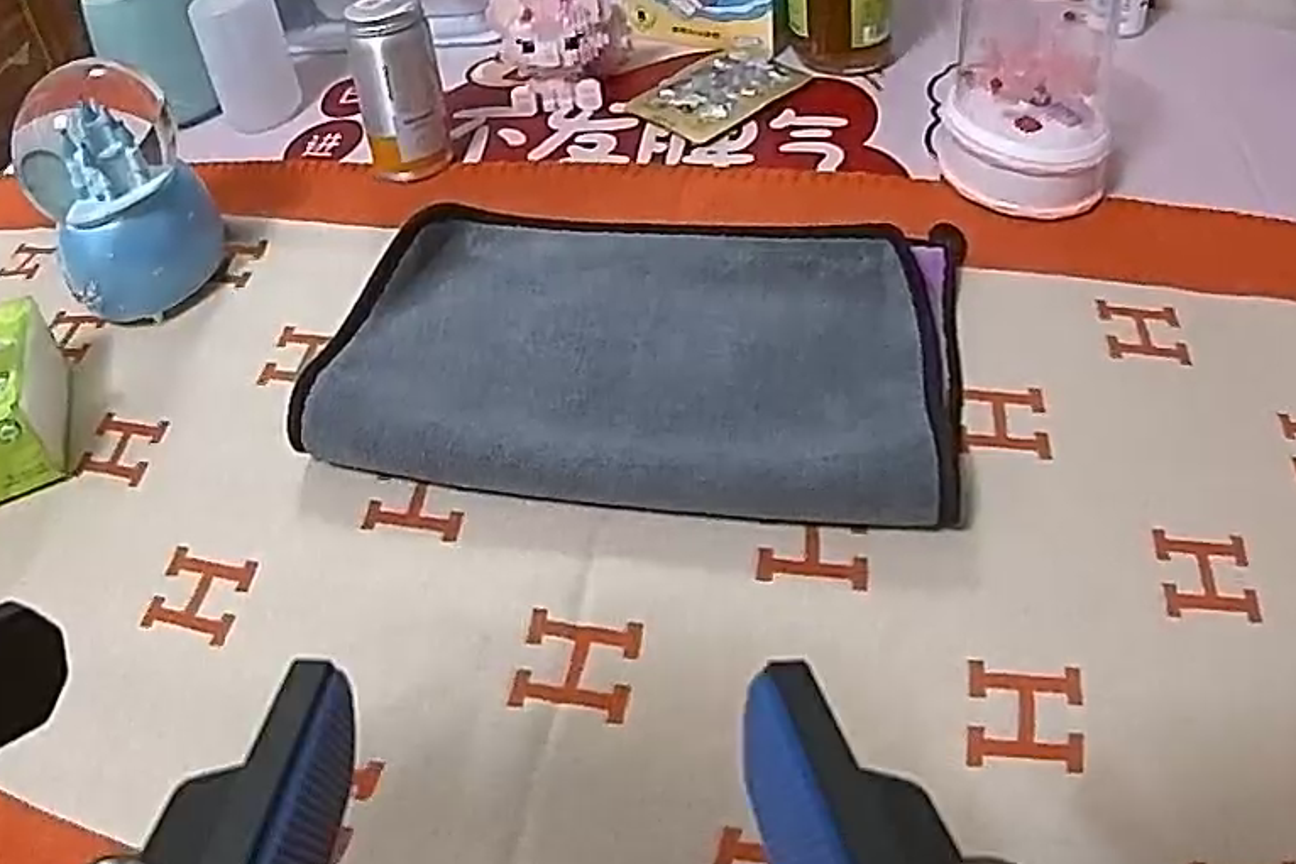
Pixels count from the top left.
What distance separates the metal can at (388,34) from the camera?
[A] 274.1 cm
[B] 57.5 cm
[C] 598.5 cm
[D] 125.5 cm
B
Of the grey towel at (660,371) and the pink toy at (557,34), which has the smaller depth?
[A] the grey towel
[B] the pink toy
A
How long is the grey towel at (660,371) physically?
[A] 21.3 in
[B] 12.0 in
B
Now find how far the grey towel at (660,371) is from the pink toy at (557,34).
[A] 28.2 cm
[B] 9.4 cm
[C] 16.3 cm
A
